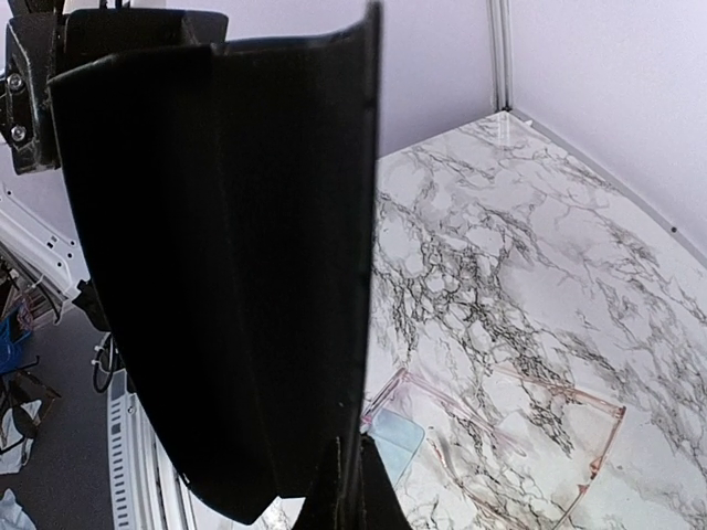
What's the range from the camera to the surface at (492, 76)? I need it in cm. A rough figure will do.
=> 69 centimeters.
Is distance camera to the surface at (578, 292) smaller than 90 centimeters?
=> Yes.
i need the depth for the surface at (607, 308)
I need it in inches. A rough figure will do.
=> 15 inches.
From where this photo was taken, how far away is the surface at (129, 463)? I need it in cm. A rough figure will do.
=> 39 centimeters.
